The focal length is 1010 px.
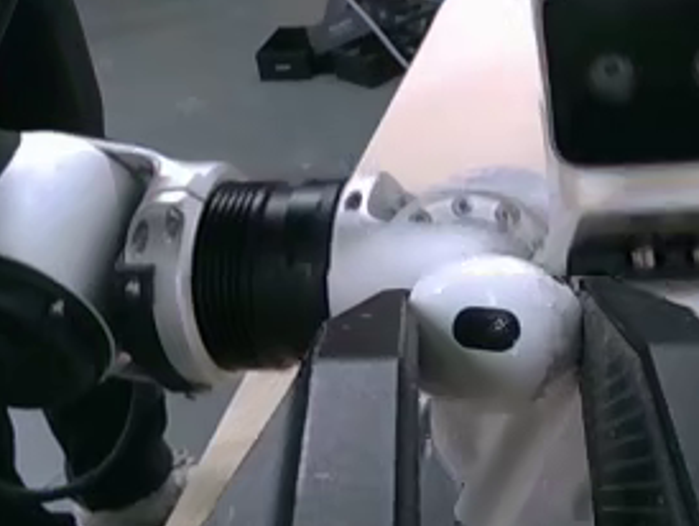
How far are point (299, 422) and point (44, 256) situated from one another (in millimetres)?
207

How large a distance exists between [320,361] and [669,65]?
0.337 feet

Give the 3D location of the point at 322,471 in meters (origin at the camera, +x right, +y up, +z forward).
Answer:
(-0.002, -0.014, 0.070)

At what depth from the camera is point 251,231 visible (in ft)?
0.873

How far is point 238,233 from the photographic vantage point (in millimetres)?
267

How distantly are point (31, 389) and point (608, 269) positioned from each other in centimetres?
17.0

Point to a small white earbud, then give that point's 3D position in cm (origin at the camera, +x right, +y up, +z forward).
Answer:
(498, 338), at (1.5, -0.8, 10.1)

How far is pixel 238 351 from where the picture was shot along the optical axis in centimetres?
27.1

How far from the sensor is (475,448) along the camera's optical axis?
4.38 inches

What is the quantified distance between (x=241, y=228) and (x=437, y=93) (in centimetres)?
35.7

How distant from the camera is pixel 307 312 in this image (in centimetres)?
26.0

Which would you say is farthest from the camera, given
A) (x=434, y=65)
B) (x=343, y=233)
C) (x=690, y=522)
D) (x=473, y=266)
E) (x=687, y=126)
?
(x=434, y=65)

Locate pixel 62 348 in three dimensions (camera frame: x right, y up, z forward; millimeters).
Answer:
(-73, -22, 268)

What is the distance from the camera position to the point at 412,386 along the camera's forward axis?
0.079m

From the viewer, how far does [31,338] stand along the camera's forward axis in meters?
0.265

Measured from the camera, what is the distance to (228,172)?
288 mm

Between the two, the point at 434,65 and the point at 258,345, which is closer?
the point at 258,345

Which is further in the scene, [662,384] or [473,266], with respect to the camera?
[473,266]
